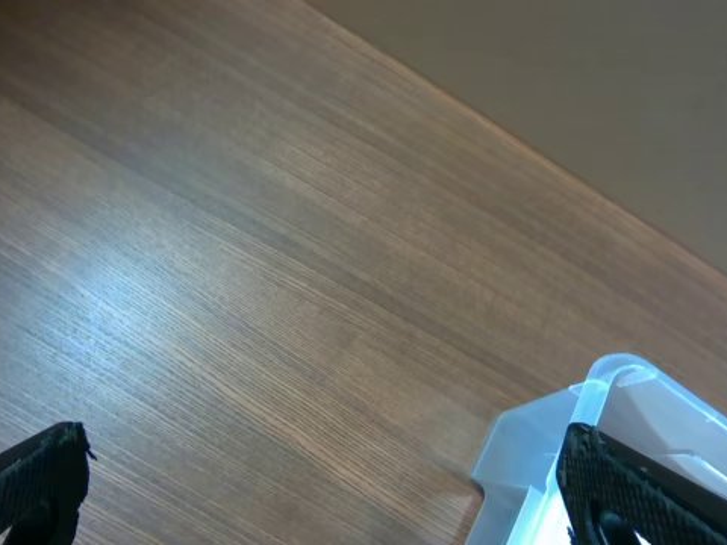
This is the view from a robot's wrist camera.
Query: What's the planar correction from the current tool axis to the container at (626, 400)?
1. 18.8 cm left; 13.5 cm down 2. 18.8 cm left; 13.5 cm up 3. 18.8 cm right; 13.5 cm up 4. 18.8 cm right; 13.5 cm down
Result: 4.
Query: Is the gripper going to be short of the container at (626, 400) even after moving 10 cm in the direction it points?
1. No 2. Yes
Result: 2.
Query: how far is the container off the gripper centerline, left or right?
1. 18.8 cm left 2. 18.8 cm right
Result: 2.
